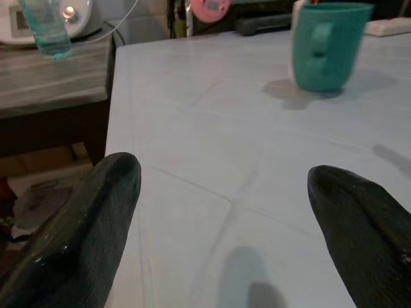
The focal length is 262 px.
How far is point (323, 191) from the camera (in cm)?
8.8
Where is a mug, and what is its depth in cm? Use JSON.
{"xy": [326, 45], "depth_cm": 27.7}
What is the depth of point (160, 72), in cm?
46.2
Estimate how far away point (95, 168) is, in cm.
8.4
